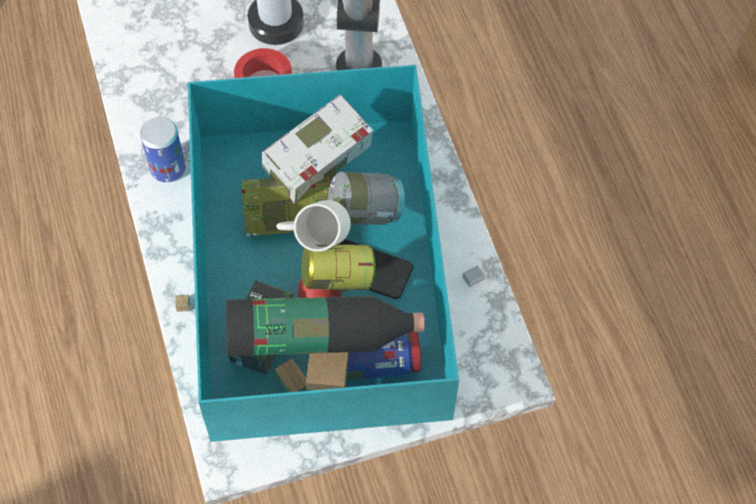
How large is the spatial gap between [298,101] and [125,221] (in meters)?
1.01

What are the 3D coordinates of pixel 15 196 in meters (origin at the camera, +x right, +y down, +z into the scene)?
(-0.901, -0.138, 3.262)

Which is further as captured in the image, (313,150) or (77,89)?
(77,89)

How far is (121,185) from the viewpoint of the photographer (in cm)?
327.9

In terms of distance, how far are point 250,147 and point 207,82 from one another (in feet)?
0.59

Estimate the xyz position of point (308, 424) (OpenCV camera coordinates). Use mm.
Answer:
(-113, 279, 2120)

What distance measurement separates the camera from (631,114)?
11.117ft

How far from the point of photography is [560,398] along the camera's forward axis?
301.2 cm

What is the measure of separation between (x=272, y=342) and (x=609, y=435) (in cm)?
120.6

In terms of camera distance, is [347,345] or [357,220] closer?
[347,345]

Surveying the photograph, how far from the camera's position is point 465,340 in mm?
2235

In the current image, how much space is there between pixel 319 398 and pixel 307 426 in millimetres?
118

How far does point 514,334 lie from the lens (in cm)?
224.1

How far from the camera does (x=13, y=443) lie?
2954mm

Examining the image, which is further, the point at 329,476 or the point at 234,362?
the point at 329,476

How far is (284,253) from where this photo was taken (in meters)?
2.31

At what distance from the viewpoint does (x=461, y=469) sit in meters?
2.93
